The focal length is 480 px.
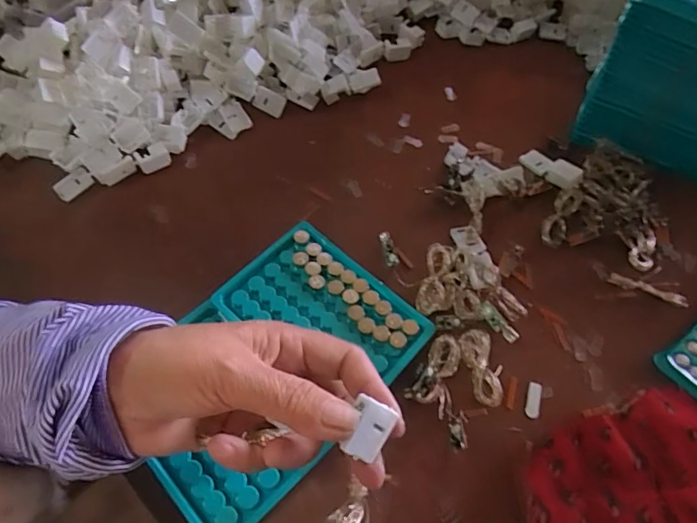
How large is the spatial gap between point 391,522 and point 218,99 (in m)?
0.364

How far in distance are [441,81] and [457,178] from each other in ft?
0.463

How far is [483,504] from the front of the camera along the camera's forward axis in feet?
0.943

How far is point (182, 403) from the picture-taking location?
0.217 m

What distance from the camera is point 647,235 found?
0.388 m

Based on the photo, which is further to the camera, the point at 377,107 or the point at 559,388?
the point at 377,107

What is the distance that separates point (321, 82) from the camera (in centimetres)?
44.3

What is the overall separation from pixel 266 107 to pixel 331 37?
0.099m

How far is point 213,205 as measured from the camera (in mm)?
395

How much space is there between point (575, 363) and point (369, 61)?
34.4cm

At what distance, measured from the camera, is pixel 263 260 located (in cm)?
35.6

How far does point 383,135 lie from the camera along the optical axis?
0.439m

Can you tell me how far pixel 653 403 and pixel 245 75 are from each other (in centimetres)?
40.9

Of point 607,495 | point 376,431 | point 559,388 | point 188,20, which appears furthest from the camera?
point 188,20

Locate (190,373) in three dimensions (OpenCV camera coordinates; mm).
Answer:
(-71, 51, 215)

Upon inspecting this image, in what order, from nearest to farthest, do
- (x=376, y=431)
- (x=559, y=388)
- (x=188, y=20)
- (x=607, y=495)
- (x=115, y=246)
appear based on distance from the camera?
(x=376, y=431) < (x=607, y=495) < (x=559, y=388) < (x=115, y=246) < (x=188, y=20)

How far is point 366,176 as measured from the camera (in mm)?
415

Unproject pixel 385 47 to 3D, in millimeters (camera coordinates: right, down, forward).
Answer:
(38, -221, 491)

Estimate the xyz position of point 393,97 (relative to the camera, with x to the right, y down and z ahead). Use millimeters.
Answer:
(44, -161, 466)

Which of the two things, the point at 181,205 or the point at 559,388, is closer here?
the point at 559,388

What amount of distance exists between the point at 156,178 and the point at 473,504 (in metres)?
0.342

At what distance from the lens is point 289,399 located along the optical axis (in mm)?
216

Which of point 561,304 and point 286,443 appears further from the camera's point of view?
point 561,304
